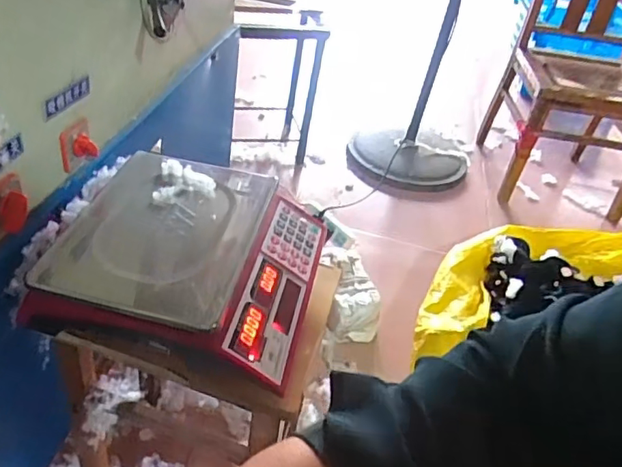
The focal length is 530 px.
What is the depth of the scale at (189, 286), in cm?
70.2
